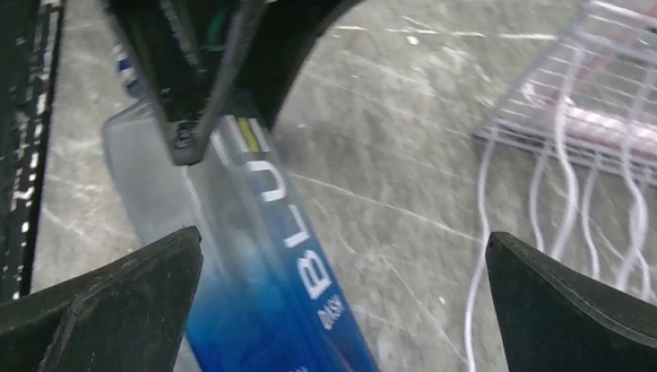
Prompt: In this image, is point (535, 342) over 19 centimeters away from the camera?
Response: no

Prompt: What's the camera depth reading for point (18, 5)? Use cm. Number only.
Response: 35.1

Prompt: How distant is point (564, 286) from point (406, 107)? Use cm. Number only.
Response: 28.3

Prompt: Tell me the distance from the camera to point (450, 361). Use cm. Number only.
Response: 31.1

